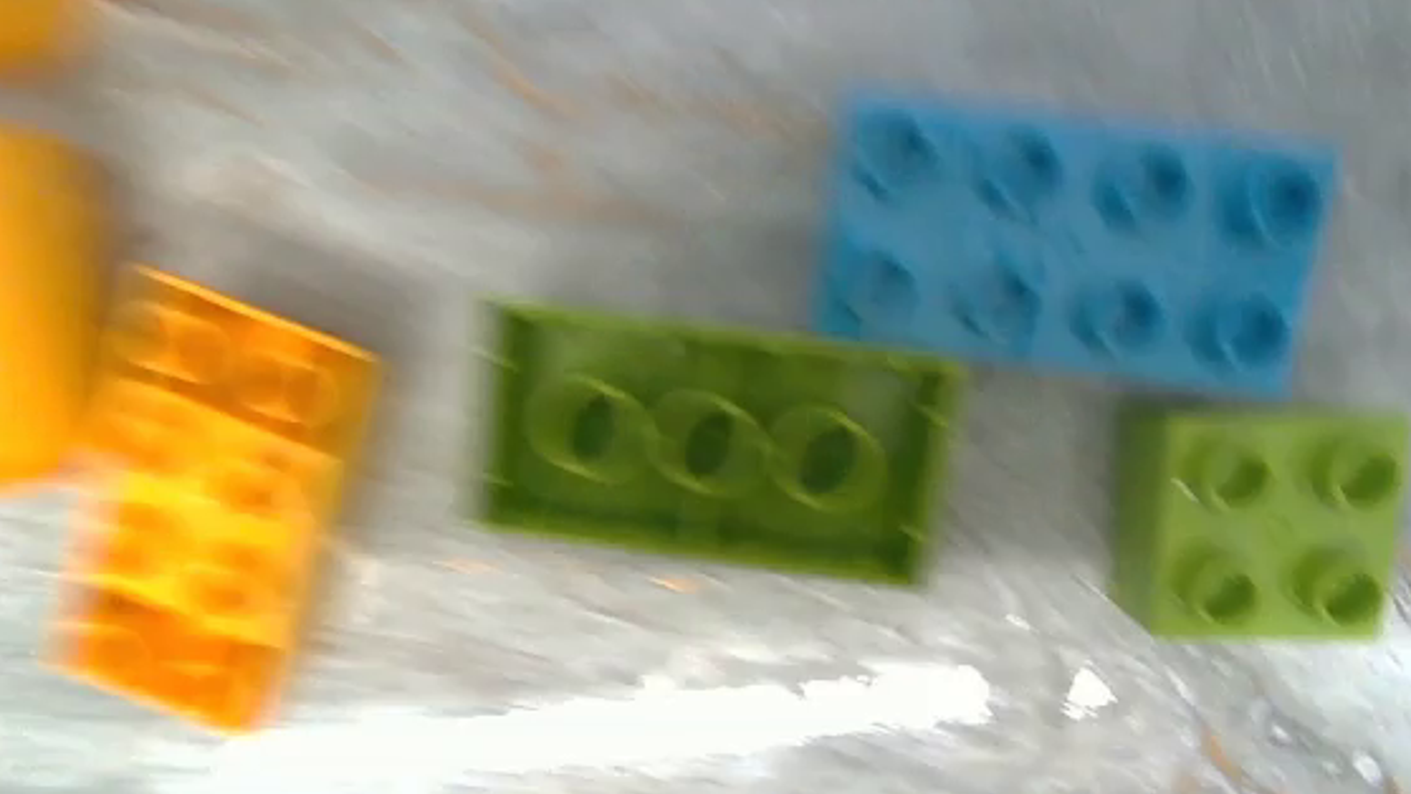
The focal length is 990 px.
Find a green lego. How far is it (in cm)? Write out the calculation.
Position in the image: (1255, 514)
Edges: (1255, 636), (1264, 411)
Apparent span = √((1264 − 1255)² + (636 − 411)²) = 225 px
Physical span ≈ 3.1 cm
Distance from the camera = focal length × physical span / apparent span = 990 × 3.1 / 225 = 13.6 cm
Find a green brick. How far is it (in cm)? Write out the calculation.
Position in the image: (721, 443)
Edges: (495, 411), (943, 475)
Apparent span = √((943 − 495)² + (475 − 411)²) = 453 px
Physical span ≈ 6.1 cm
Distance from the camera = focal length × physical span / apparent span = 990 × 6.1 / 453 = 13.3 cm
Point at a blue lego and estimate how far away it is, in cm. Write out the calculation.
Position in the image: (1131, 254)
Edges: (829, 214), (1308, 277)
Apparent span = √((1308 − 829)² + (277 − 214)²) = 483 px
Physical span ≈ 6.2 cm
Distance from the camera = focal length × physical span / apparent span = 990 × 6.2 / 483 = 12.7 cm
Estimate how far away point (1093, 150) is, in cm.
12.4
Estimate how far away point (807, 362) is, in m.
0.132
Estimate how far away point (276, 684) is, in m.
0.153
